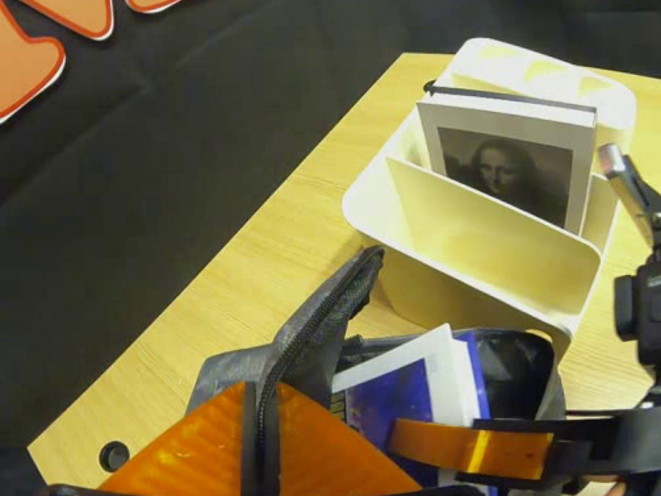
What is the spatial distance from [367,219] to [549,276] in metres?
0.206

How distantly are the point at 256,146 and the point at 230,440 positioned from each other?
0.571m

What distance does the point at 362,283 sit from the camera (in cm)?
18.1

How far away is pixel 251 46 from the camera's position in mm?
515

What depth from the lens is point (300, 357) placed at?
0.495ft

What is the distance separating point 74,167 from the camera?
38.4cm

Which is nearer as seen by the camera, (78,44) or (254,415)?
(254,415)

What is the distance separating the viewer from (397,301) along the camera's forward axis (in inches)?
18.67

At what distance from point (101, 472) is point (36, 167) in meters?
0.468

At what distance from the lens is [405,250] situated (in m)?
0.352

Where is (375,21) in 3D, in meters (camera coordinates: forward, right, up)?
(0.741, 0.113, 0.514)

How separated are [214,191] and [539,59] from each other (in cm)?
50.6

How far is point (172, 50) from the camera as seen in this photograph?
16.45 inches

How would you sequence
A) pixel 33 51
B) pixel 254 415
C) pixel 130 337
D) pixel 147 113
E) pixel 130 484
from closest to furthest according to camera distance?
pixel 130 484 → pixel 254 415 → pixel 33 51 → pixel 147 113 → pixel 130 337

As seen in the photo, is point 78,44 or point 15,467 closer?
point 78,44

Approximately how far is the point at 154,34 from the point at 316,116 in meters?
0.358

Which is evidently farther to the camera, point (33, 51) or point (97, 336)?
point (97, 336)

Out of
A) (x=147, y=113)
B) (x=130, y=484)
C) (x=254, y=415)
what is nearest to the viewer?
(x=130, y=484)

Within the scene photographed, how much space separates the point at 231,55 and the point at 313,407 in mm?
522

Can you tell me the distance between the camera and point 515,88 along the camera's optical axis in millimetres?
454

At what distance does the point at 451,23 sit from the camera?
83.3 centimetres

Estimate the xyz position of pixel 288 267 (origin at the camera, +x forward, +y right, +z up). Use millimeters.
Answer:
(594, -59, -32)

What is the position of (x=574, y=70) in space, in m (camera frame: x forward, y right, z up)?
(0.445, 0.340, 0.249)
